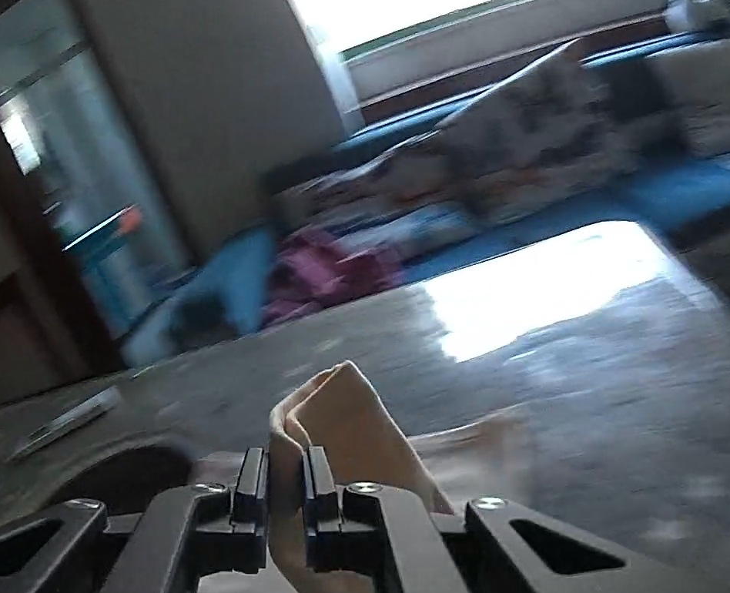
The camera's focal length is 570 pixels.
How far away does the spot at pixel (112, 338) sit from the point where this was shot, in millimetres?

2628 millimetres

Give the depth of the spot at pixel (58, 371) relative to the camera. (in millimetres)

2440 millimetres

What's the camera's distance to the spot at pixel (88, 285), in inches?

103.2 inches

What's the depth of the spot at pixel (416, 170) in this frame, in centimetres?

185.2 centimetres

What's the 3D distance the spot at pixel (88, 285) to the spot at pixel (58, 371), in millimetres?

466 millimetres

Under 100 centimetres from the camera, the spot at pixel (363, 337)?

yes

